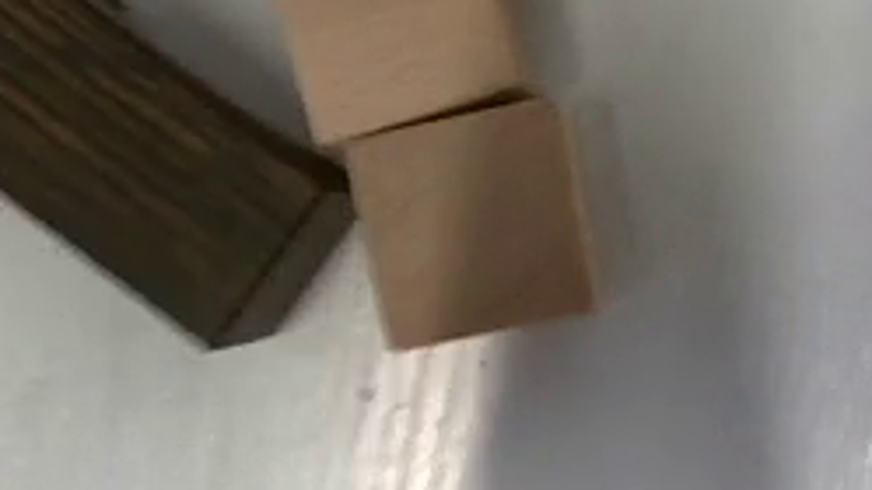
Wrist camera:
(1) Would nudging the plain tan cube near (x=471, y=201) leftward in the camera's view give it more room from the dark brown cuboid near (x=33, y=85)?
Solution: no
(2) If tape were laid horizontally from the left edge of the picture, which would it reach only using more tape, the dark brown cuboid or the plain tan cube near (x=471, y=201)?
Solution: the plain tan cube
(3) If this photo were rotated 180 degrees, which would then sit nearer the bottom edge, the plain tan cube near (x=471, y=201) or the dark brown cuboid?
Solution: the dark brown cuboid
